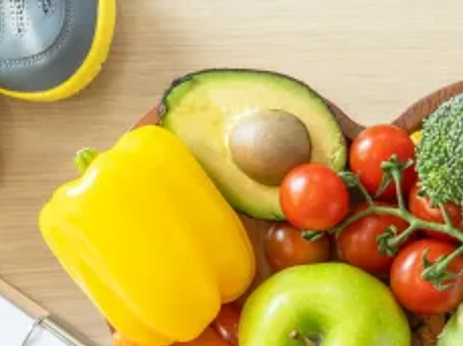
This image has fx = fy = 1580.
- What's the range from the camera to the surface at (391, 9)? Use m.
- Approximately 0.836 m.
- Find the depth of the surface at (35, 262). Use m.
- Approximately 0.831 m.
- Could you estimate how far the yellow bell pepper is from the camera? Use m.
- Approximately 0.717 m.
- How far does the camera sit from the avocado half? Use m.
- Approximately 0.735 m.
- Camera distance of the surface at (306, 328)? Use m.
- Approximately 0.723 m.
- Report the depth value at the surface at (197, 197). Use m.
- Approximately 0.720 m.
